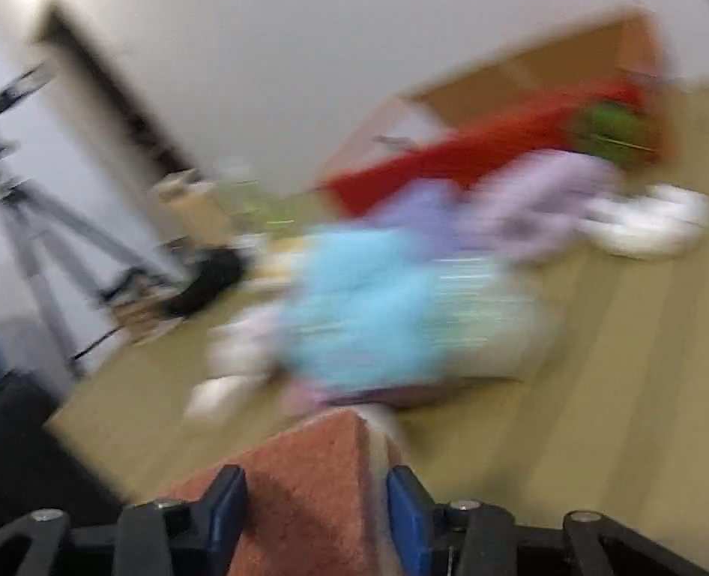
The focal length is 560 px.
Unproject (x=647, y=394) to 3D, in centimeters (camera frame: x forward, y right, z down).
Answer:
(21.9, 13.0, 4.3)

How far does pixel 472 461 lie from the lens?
0.812 feet

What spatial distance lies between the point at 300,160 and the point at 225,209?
1906 mm

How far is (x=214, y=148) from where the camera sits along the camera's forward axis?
10.112 ft

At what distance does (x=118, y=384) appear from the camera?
25.75 inches

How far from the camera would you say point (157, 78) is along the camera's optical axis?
9.424 ft

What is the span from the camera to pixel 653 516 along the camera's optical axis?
17.3 cm

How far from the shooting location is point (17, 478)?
940mm

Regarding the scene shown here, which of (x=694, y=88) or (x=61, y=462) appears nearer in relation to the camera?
(x=694, y=88)

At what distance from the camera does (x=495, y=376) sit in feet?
0.908

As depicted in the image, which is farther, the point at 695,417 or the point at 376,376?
the point at 376,376

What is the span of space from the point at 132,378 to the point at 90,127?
12.557 ft

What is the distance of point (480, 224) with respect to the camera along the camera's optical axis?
368 mm

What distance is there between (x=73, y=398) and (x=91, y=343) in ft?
2.453

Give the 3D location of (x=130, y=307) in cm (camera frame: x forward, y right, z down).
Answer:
(74.3, -31.4, 2.4)

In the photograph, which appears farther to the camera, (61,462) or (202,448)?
(61,462)

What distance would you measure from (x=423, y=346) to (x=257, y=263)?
0.474 meters
